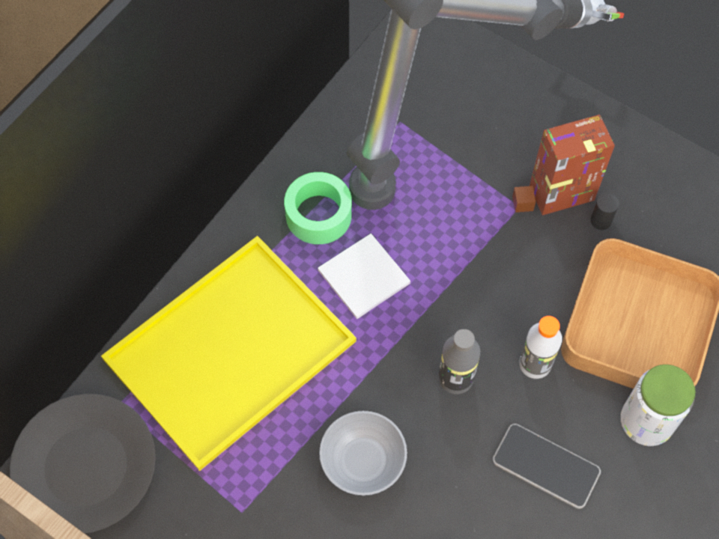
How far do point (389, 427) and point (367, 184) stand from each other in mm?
411

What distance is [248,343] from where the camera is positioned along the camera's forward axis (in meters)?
1.927

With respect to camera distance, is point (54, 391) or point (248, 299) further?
point (54, 391)

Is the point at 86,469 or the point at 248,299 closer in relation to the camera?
the point at 86,469

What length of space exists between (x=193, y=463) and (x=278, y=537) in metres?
0.172

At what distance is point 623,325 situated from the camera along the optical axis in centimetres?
194.5

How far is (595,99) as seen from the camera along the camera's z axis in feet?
7.015

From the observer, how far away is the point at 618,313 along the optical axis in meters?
1.954

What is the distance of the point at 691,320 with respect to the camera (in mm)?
1949

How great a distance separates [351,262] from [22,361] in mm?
583

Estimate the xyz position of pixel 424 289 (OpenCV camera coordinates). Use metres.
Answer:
(0.106, 0.032, 1.974)

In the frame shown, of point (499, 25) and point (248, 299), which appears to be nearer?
point (248, 299)

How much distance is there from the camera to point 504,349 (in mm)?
1929

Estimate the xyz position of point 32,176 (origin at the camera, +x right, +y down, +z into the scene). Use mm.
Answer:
(-474, -135, 1756)

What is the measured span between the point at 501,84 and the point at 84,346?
894 millimetres

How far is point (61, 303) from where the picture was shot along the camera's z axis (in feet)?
6.735

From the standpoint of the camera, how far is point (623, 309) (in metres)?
1.957
